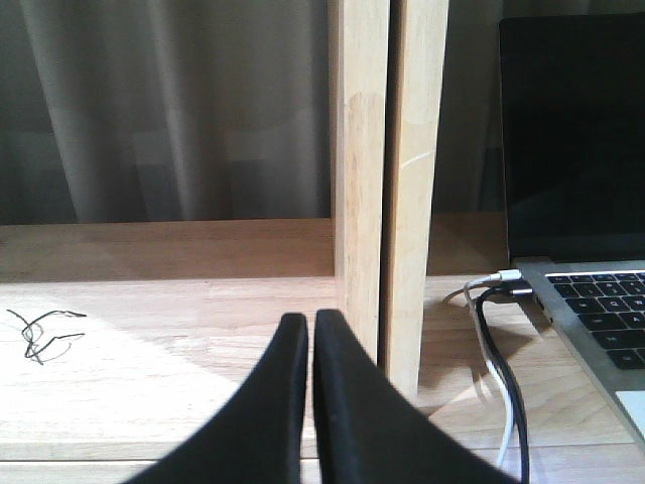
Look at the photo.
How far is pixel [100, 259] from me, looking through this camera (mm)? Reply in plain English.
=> The camera is separated from pixel [100, 259] by 491 millimetres.
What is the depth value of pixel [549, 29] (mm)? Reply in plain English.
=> Along the camera's viewing axis, pixel [549, 29] is 447 millimetres out.
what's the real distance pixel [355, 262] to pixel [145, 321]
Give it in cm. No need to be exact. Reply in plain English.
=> Pixel [355, 262] and pixel [145, 321] sit about 22 centimetres from each other.
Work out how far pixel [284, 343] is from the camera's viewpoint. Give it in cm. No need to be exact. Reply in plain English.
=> In this image, the depth of pixel [284, 343] is roughly 10 centimetres.
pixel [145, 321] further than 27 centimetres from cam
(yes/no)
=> yes
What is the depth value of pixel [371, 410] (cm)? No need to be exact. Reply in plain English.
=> From the viewpoint of this photo, pixel [371, 410] is 8 centimetres away.
